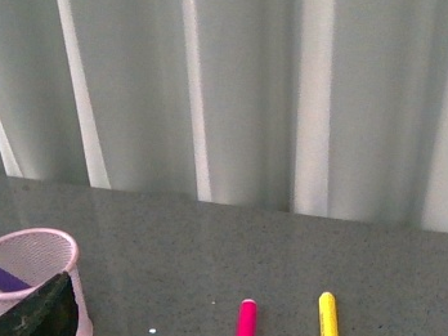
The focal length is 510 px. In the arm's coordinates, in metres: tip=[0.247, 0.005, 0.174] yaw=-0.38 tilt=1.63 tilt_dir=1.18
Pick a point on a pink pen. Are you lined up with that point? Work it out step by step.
Pink pen: at (245, 331)
Going straight down, the gripper lands: below the picture
Offset right in the picture ≈ -0.005 m
Offset up in the picture ≈ 0.277 m
Picture right, in the arm's axes = (cos(yaw), sin(yaw)) = (cos(-0.38), sin(-0.38)) = (0.929, -0.371)
Picture up, in the arm's axes = (-sin(yaw), cos(yaw)) = (0.371, 0.929)
Move = offset right × picture right + offset up × picture up = -0.005 × (0.929, -0.371) + 0.277 × (0.371, 0.929) = (0.098, 0.259) m
Target = tip + move = (0.247, 0.005) + (0.098, 0.259) = (0.345, 0.264) m
Length of the move = √(0.098² + 0.259²) = 0.277 m
Lined up (within 0.02 m)? 0.277 ≥ 0.02, so no
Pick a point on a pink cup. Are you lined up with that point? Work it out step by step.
Pink cup: at (34, 254)
Going straight down, the gripper lands: below the picture
Offset right in the picture ≈ -0.202 m
Offset up in the picture ≈ 0.318 m
Picture right, in the arm's axes = (cos(yaw), sin(yaw)) = (cos(-0.38), sin(-0.38)) = (0.929, -0.371)
Picture up, in the arm's axes = (-sin(yaw), cos(yaw)) = (0.371, 0.929)
Move = offset right × picture right + offset up × picture up = -0.202 × (0.929, -0.371) + 0.318 × (0.371, 0.929) = (-0.070, 0.370) m
Target = tip + move = (0.247, 0.005) + (-0.070, 0.370) = (0.177, 0.375) m
Length of the move = √((-0.070)² + 0.370²) = 0.377 m
Lined up (within 0.02 m)? 0.377 ≥ 0.02, so no
